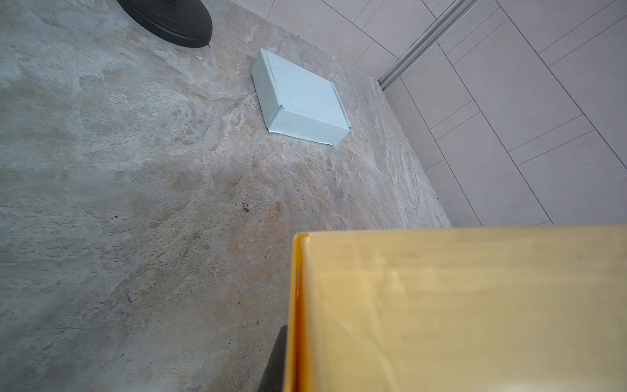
<question>What's the depth of the yellow panel seen at (460, 307) in this frame? Round it. Write numbers in words.</question>
<answer>Five centimetres</answer>
<question>Based on this photo, what's the distance between point (244, 104) and the yellow panel seen at (460, 307)? Round it. Write numbers in words.</question>
<answer>Thirty-four centimetres</answer>
<question>Camera distance of point (410, 169)? Round it. Write numbers in words.</question>
<answer>Sixty-three centimetres</answer>
<question>Point (471, 223) further away than point (233, 211)? (Y/N)</question>
<answer>Y</answer>
<question>What is the distance between the camera and point (471, 208)? Round it. Write numbers in words.</question>
<answer>Sixty-seven centimetres</answer>
